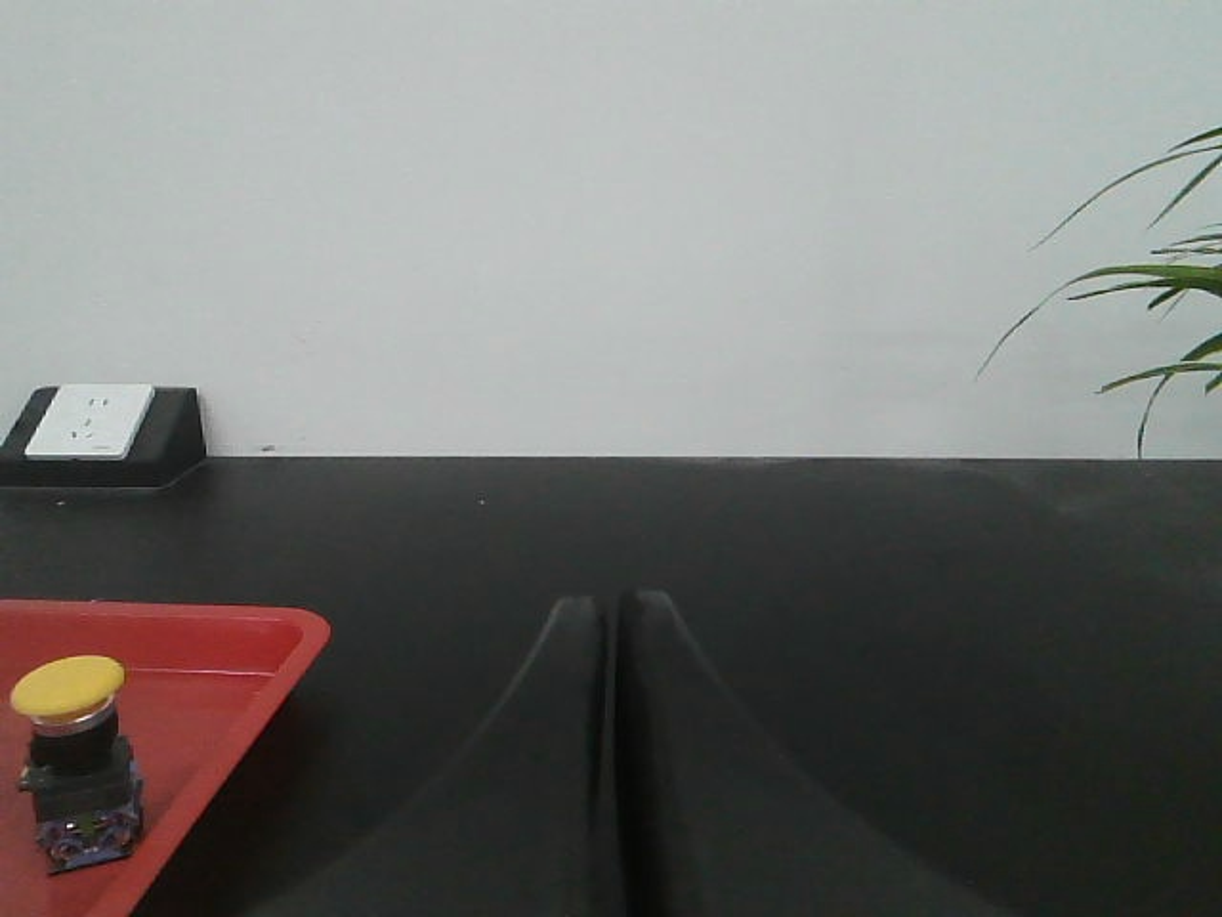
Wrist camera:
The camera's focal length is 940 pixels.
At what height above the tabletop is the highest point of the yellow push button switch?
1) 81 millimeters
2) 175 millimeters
1
